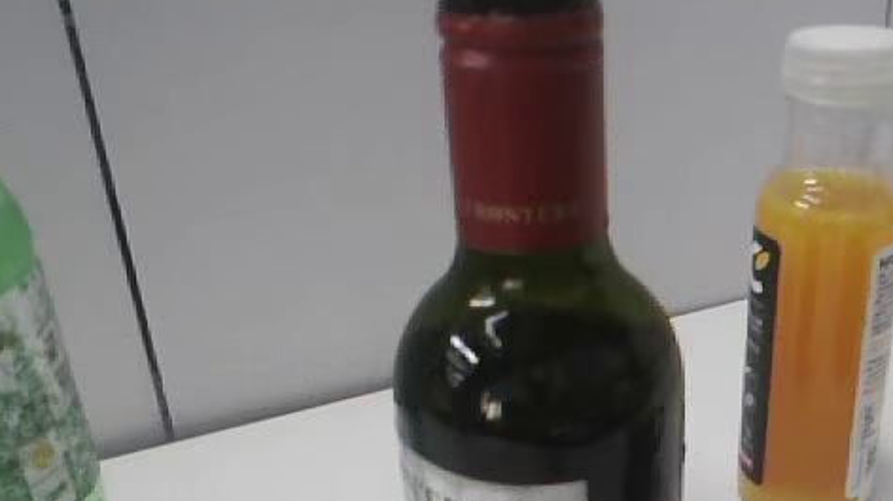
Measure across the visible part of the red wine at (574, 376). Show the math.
True size: about 6.2 cm
Endpoints: (394, 376), (682, 376)
Size in pixels = 682 - 394 = 288 px
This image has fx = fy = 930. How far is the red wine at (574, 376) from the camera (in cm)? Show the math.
Distance from the camera = focal length * true size / size in pixels = 930 * 6.2 / 288 = 20.0 cm
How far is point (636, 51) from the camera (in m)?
0.46
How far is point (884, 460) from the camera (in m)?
0.42
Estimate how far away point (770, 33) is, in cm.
48.7
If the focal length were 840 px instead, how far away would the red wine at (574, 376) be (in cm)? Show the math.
Distance from the camera = focal length * true size / size in pixels = 840 * 6.2 / 288 = 18.1 cm
